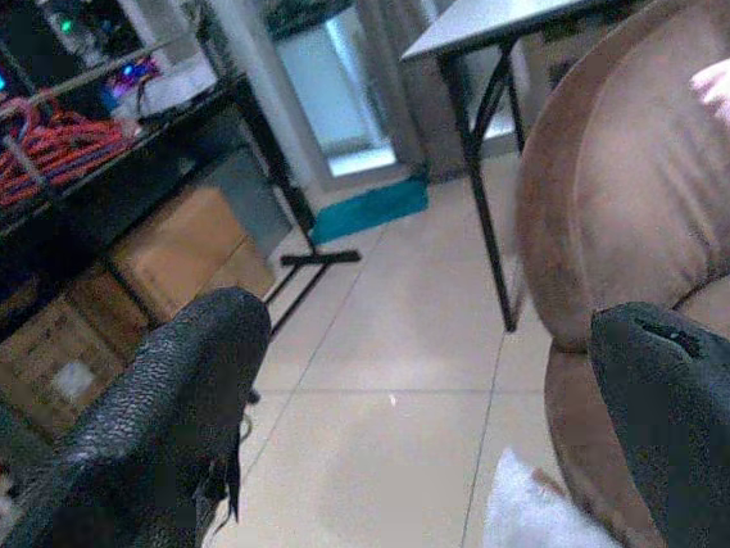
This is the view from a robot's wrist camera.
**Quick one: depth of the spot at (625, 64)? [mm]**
~649mm

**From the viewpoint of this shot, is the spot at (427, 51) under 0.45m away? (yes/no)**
no

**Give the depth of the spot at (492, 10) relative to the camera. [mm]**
~1020mm

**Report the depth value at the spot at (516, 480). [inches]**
~24.9in

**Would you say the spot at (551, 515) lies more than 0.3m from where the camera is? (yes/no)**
yes

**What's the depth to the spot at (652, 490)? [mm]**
~84mm

